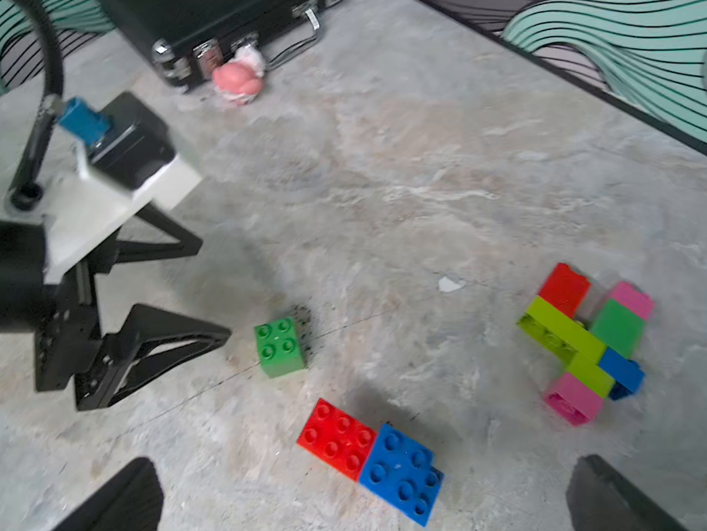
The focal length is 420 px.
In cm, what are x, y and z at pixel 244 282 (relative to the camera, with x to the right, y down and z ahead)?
(-10.5, 1.5, 40.6)

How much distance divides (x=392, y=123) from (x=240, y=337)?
11.33 inches

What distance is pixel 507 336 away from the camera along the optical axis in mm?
390

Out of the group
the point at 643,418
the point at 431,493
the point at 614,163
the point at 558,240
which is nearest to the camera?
the point at 431,493

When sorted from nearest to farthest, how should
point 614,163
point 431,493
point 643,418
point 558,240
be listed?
point 431,493 < point 643,418 < point 558,240 < point 614,163

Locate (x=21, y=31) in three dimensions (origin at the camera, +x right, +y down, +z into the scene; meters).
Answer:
(-0.434, -0.285, 0.532)

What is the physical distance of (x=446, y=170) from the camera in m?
0.469

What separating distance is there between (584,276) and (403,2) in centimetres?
44.1

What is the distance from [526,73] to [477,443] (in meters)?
0.435

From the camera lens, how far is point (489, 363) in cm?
37.9

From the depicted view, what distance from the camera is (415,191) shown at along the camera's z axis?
45.5 cm

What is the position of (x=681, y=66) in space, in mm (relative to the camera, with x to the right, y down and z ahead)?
(377, -214, 469)

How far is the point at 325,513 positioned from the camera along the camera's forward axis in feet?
1.077

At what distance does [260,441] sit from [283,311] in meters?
0.104

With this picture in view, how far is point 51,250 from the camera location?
0.738 feet

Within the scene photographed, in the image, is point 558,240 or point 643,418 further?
point 558,240

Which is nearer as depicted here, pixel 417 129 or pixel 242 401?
pixel 242 401

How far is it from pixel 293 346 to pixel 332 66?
1.173ft

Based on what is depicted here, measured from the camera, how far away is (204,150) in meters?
0.473

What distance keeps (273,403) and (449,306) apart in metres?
0.178

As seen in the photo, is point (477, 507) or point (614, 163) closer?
point (477, 507)

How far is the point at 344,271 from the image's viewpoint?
41.3 centimetres

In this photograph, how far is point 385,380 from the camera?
14.59 inches
